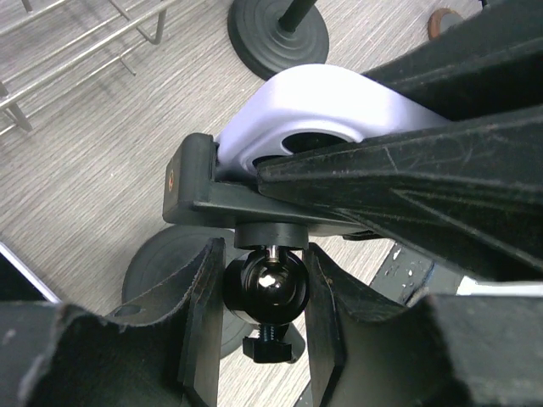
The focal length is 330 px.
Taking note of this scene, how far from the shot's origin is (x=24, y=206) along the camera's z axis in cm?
23.4

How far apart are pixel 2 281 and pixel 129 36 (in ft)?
0.700

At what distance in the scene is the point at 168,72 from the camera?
294 millimetres

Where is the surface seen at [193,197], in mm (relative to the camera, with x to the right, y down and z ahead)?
(-22, -2, 93)

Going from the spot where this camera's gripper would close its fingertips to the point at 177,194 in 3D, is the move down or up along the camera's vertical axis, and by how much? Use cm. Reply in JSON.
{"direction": "up", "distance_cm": 2.1}

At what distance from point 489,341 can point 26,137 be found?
29.7 cm

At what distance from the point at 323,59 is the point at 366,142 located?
0.311 m

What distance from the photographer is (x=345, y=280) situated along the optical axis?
0.095m

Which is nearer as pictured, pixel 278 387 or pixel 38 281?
pixel 38 281

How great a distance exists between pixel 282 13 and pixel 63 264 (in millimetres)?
301

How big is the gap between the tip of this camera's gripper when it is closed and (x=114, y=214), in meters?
0.162

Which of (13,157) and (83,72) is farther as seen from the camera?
(83,72)

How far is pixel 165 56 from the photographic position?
0.967 ft

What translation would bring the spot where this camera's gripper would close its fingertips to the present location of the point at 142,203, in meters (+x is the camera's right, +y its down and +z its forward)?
(-0.101, -0.019, 0.119)

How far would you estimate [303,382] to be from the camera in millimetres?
302

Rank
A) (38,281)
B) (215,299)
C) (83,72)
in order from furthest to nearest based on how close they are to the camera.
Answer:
(83,72), (38,281), (215,299)

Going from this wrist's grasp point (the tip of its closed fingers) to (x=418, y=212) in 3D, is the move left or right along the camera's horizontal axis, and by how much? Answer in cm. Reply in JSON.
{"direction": "right", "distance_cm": 4.3}

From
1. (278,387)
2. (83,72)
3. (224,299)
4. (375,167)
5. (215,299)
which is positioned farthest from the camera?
(278,387)

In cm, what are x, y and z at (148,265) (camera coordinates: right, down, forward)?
(-9.3, 4.6, 25.0)

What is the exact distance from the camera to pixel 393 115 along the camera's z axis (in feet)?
0.240

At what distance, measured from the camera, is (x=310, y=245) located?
0.132m

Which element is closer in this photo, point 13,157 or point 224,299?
point 224,299

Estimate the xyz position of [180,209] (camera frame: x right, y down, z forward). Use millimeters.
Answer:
(-27, 1, 97)

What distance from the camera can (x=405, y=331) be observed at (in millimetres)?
44

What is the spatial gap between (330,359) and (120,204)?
0.751 feet

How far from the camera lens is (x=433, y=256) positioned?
0.101 metres

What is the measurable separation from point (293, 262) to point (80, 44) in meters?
0.265
